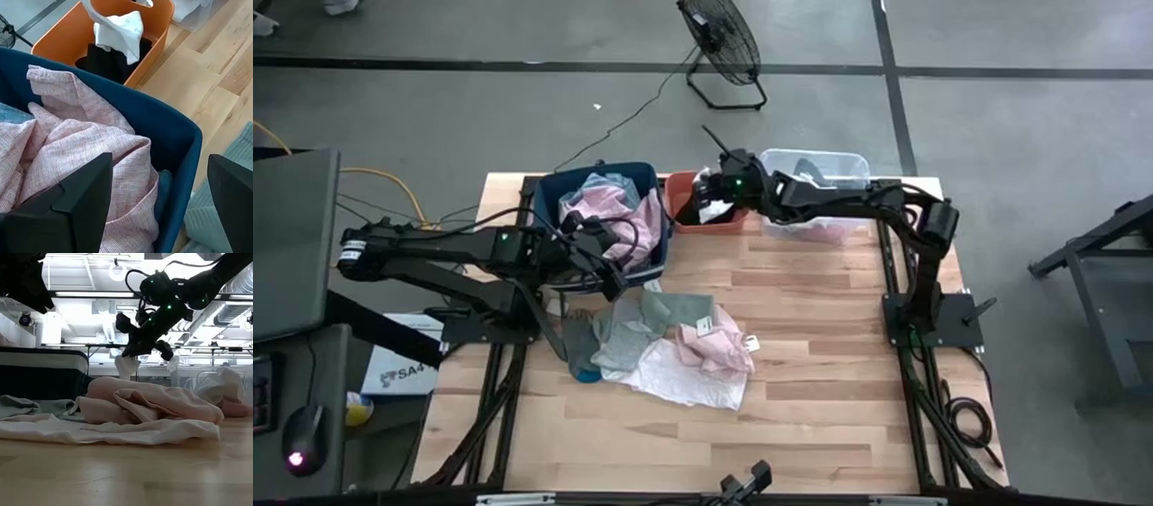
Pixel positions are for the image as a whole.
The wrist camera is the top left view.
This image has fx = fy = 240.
What 3D move, in the hand's own frame, puts the fingertips on the orange bin at x=68, y=41?
[A] left: 12.3 cm; up: 5.1 cm; forward: 31.7 cm
[B] right: 12.3 cm; up: 5.1 cm; forward: 31.7 cm
[C] left: 12.3 cm; down: 5.1 cm; forward: 31.7 cm
[D] right: 12.3 cm; down: 5.1 cm; forward: 31.7 cm
A
